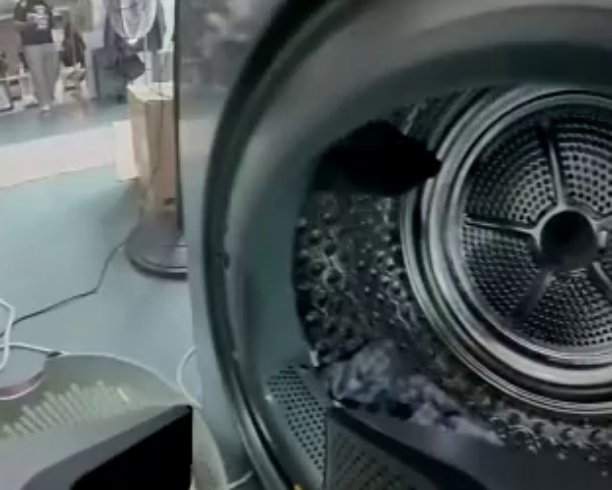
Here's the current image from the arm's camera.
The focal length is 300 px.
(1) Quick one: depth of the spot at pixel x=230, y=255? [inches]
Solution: About 9.3 in from the camera.
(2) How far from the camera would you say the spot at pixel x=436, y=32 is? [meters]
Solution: The depth is 0.079 m.
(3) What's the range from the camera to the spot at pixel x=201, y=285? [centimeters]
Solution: Its depth is about 28.4 cm.
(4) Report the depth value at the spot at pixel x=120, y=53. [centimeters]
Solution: Somewhere near 274.6 cm.
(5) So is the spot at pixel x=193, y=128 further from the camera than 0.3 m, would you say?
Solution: no
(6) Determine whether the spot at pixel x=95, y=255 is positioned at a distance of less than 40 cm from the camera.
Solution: no
